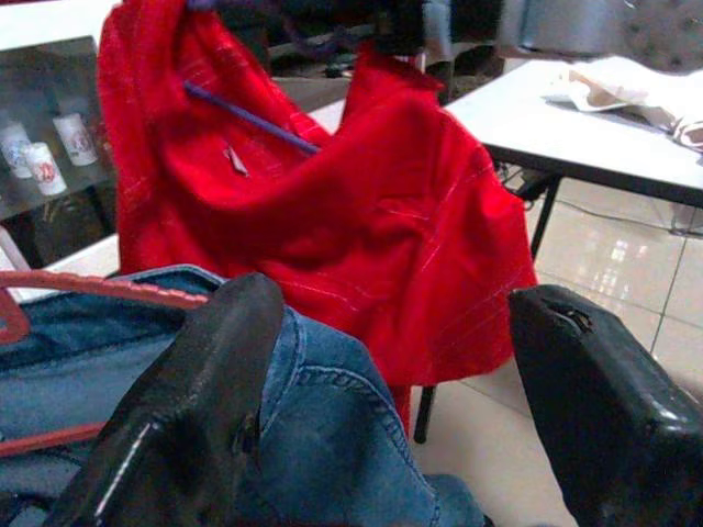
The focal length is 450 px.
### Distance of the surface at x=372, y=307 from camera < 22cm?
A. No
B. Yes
A

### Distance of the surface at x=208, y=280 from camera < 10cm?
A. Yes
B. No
B

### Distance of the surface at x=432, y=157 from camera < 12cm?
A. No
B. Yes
A

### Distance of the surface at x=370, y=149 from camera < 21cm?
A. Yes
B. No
B

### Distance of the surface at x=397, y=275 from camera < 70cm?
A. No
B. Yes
B

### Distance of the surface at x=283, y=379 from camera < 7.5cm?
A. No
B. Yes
A

